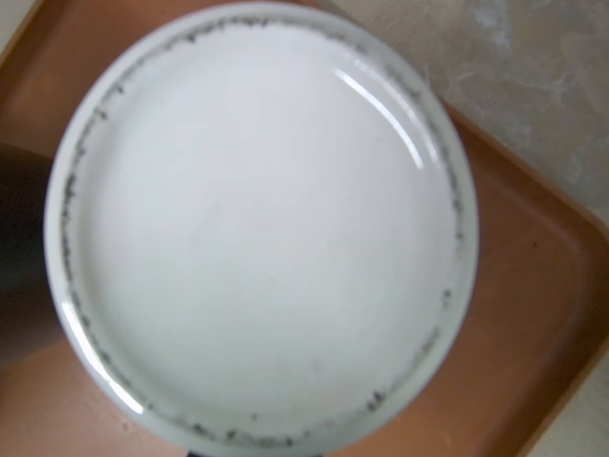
breadth of the white mug at pixel (260, 218) ... 3.0 inches.
